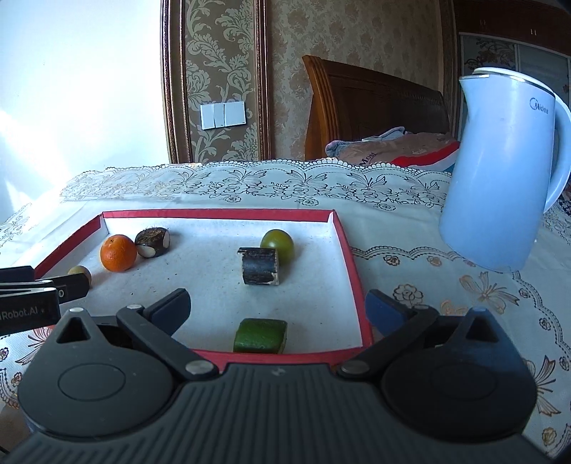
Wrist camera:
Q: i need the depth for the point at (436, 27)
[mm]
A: 1609 mm
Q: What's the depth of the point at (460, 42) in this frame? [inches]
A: 81.5 in
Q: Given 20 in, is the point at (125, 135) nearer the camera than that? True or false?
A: false
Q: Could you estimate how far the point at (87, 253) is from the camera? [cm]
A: 27.9 cm
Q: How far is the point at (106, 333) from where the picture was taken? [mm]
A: 71 mm
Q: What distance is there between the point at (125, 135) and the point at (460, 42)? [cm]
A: 361.9 cm
